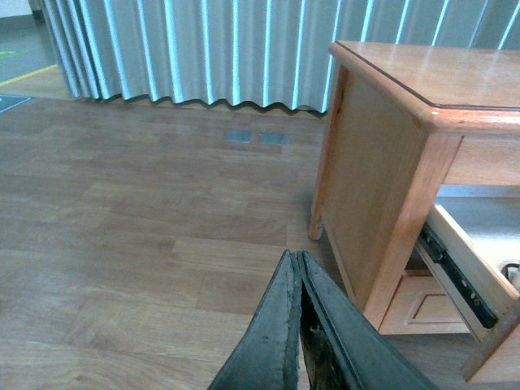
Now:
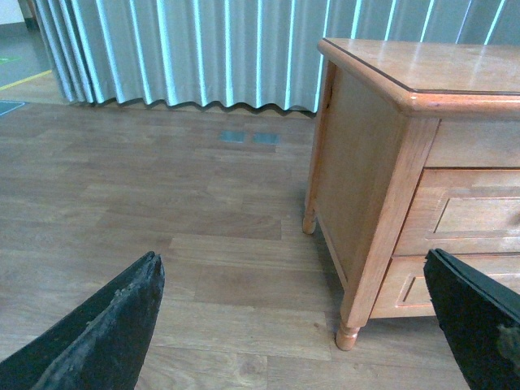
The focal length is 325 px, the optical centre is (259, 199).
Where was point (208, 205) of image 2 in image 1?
[212, 208]
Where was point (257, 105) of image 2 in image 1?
[264, 104]
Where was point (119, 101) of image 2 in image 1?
[125, 97]
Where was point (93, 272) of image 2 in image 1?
[94, 275]
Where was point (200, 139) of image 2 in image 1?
[205, 138]
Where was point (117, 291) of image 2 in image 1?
on the gripper
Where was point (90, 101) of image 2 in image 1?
[95, 97]
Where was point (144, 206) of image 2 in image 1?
[147, 207]
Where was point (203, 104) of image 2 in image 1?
[209, 102]
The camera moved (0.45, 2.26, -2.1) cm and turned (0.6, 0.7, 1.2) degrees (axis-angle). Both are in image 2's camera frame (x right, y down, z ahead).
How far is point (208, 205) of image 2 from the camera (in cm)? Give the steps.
Match in image 1: (212, 208)
Lens distortion: small
With the camera's turn undone = (212, 208) rotated by (-0.6, -0.7, -1.2) degrees = (208, 212)
Shift in y = 212 − 205 = 7 px, too small to triangulate
Estimated depth ≈ 110.7 cm
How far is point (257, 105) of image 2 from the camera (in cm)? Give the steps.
Match in image 1: (264, 104)
Lens distortion: small
With the camera's turn undone = (264, 104) rotated by (-0.6, -0.7, -1.2) degrees = (258, 108)
Shift in y = 108 − 105 = 3 px, too small to triangulate
Estimated depth ≈ 194.2 cm
